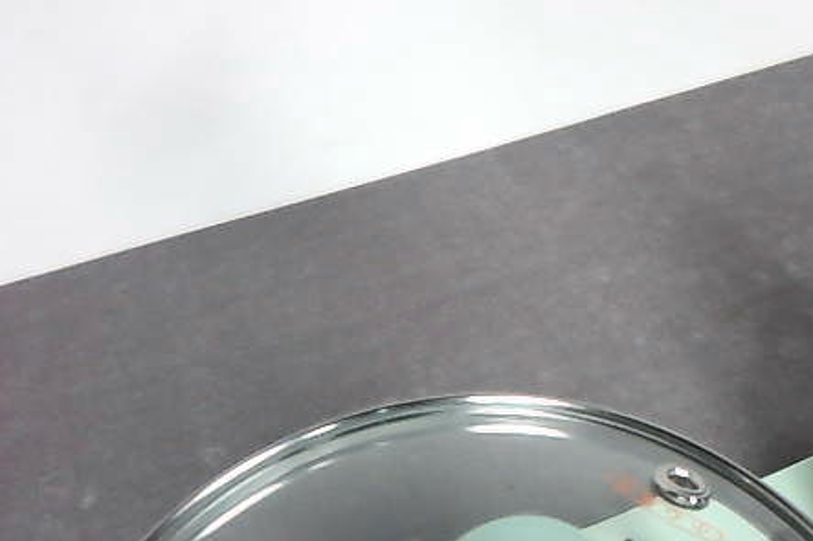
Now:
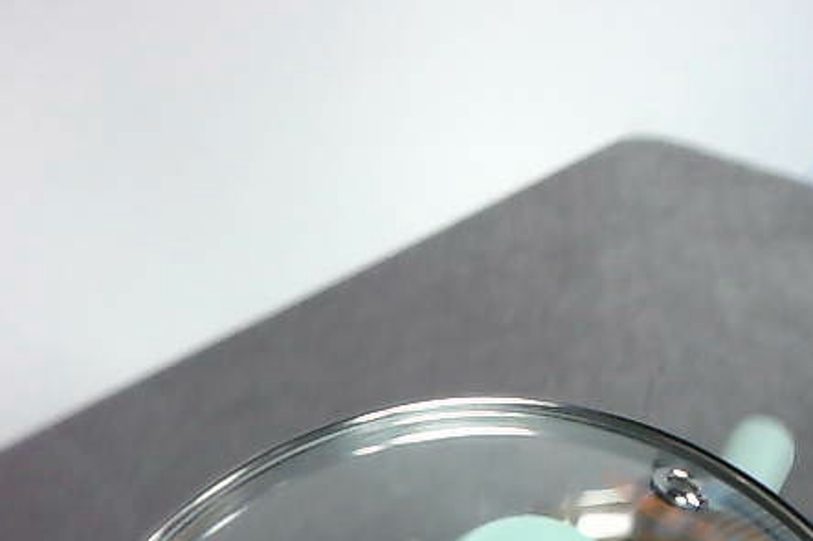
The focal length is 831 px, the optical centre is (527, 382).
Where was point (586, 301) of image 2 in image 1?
out of view
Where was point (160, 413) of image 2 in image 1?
[577, 163]
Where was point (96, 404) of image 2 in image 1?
[522, 143]
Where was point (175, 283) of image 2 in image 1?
[615, 41]
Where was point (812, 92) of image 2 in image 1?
out of view
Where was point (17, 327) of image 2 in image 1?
[486, 53]
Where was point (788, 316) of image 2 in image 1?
out of view
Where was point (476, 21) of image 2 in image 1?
out of view
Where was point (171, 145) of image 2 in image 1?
out of view
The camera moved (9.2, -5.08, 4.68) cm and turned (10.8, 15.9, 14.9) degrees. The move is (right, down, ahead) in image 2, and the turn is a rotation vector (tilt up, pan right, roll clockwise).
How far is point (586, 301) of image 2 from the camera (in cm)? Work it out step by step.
Same point in image 1: out of view, so can't triangulate
Depth by eye ≈ 70.4 cm
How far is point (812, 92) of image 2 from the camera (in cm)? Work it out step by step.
Same point in image 1: out of view, so can't triangulate
Depth by eye ≈ 129.7 cm
